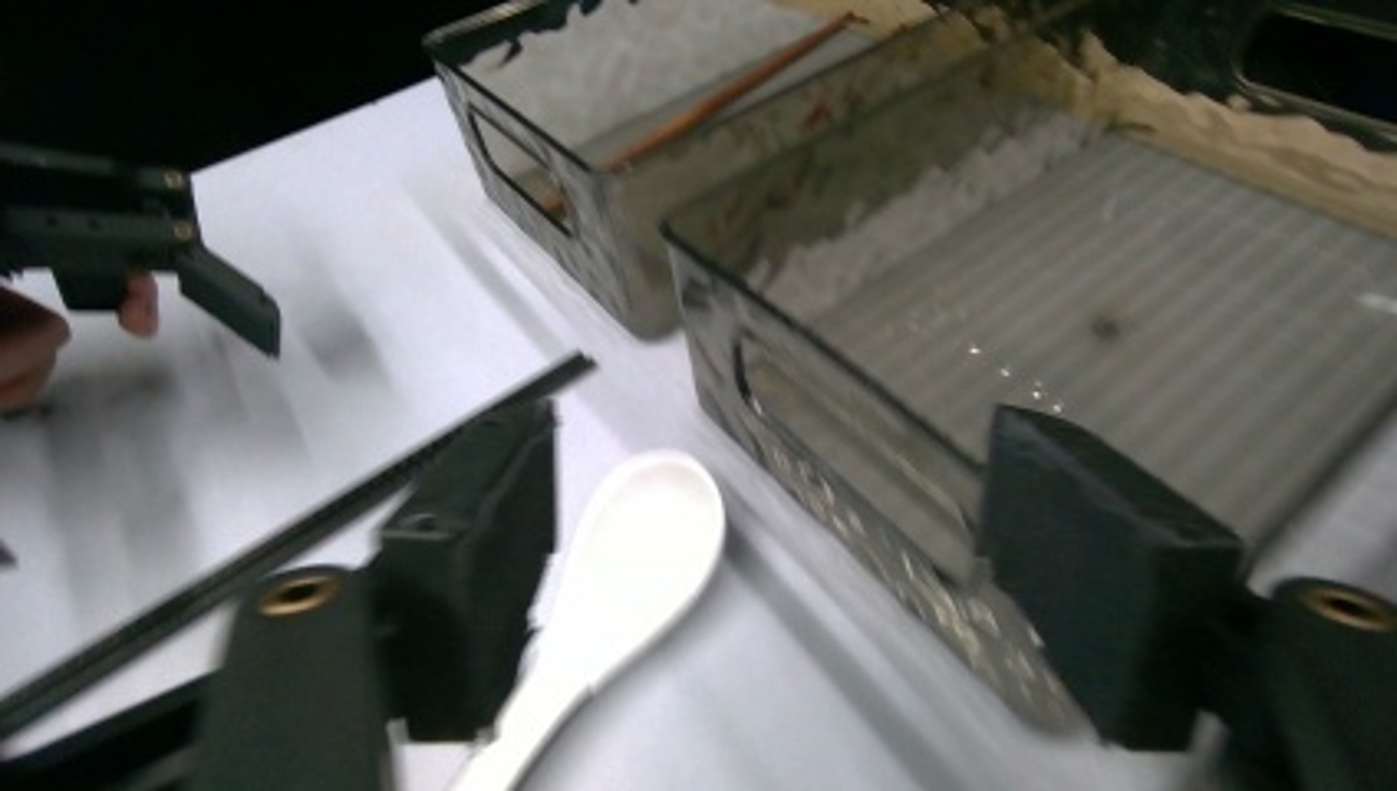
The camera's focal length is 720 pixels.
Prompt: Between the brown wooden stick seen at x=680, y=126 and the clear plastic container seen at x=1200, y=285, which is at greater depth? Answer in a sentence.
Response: Measured from the camera, the farther of the brown wooden stick seen at x=680, y=126 and the clear plastic container seen at x=1200, y=285 is the brown wooden stick.

